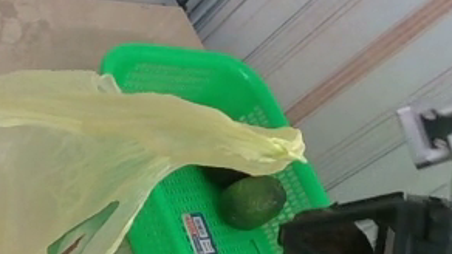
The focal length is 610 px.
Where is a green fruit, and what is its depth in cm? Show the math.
Location: (254, 202)
Edges: (220, 206), (284, 200)
Span in pixels = √((284 − 220)² + (206 − 200)²) = 64 px
True span ≈ 7.5 cm
Depth = focal length × true span ÷ span in pixels = 610 × 7.5 ÷ 64 = 71.5 cm
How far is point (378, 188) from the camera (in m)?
0.818
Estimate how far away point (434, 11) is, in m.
0.744
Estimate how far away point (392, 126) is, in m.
0.796
